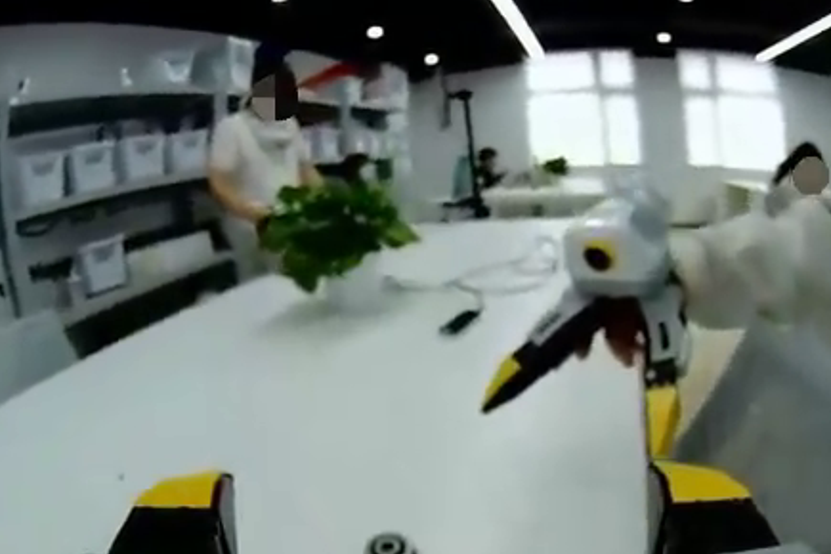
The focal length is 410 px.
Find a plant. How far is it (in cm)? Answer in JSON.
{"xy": [329, 226], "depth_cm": 81.8}
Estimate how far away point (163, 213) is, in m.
2.326
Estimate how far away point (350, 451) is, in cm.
44.2
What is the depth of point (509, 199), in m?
3.369
